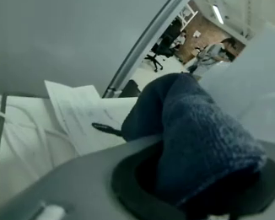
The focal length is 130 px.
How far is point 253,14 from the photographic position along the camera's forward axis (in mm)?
1749

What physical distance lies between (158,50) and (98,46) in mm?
2276

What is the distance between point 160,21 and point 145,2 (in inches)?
3.27

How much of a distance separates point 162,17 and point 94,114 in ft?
0.873

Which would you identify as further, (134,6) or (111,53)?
(111,53)

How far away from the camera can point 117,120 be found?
263 millimetres

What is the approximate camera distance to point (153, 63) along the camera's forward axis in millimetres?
2759

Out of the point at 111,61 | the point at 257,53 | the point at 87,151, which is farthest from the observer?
the point at 111,61

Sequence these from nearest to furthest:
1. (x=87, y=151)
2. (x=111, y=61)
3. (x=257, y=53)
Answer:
(x=257, y=53), (x=87, y=151), (x=111, y=61)

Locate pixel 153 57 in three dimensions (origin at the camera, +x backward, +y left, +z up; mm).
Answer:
(-2581, -305, 1118)

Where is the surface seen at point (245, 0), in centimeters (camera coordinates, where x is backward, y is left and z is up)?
(-146.1, -232.2, 247.1)

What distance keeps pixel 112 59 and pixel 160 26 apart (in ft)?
0.500

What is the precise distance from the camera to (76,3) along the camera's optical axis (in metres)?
0.154

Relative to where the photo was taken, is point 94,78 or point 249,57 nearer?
point 249,57

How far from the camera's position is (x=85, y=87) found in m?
0.269

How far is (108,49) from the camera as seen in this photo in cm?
28.1

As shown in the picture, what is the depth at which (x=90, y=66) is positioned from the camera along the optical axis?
11.89 inches

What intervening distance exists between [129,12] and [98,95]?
0.178 metres

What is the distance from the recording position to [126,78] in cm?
41.7

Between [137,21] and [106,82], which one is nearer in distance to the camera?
[137,21]

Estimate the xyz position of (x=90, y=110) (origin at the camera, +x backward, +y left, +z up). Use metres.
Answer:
(-0.244, 0.083, -0.002)

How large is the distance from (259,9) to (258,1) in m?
0.323

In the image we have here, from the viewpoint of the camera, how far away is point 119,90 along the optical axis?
455 mm
